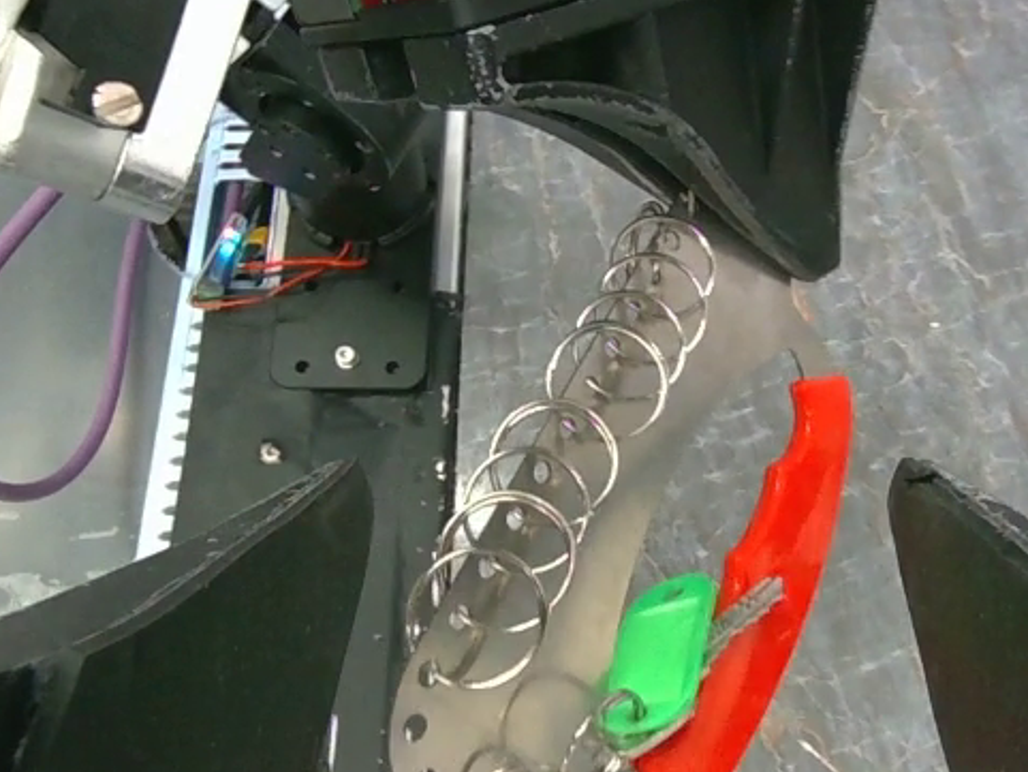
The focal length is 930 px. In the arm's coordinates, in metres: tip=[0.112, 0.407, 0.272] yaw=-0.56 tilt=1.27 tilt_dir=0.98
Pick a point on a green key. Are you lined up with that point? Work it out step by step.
Green key: pixel (659, 655)
Where the gripper would land if it went straight down: (618, 516)
Error right in the image ~ 0.009 m
Error up in the image ~ -0.024 m
Image right, in the arm's axes = (cos(yaw), sin(yaw)) = (cos(-0.56), sin(-0.56)) = (0.847, -0.531)
Image up, in the arm's axes = (-sin(yaw), cos(yaw)) = (0.531, 0.847)
Move = error right * image right + error up * image up = 0.009 * (0.847, -0.531) + (-0.024) * (0.531, 0.847) = (-0.005, -0.025) m
New position = tip + move = (0.112, 0.407) + (-0.005, -0.025) = (0.107, 0.382) m
Distance to move = sqrt((-0.005)**2 + (-0.025)**2) = 0.025 m
Lined up (within 0.02 m)? 0.025 >= 0.02, so no
